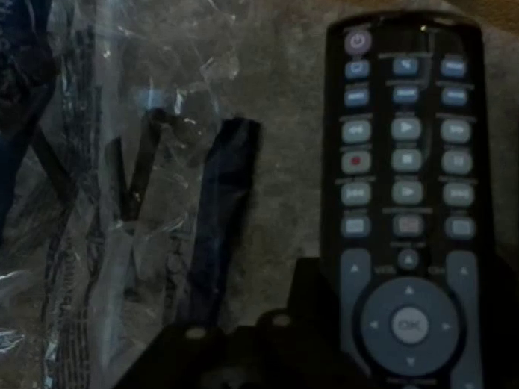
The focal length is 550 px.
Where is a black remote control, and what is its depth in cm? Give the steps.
Location: (406, 177)
Edges: (322, 208), (491, 211)
Size in pixels = sqrt((491 - 322)^2 + (211 - 208)^2) = 169 px
Real size: about 4.4 cm
Depth = focal length * real size / size in pixels = 550 * 4.4 / 169 = 14.3 cm
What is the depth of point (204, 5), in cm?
19.6
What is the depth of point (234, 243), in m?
0.21
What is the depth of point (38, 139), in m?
0.20
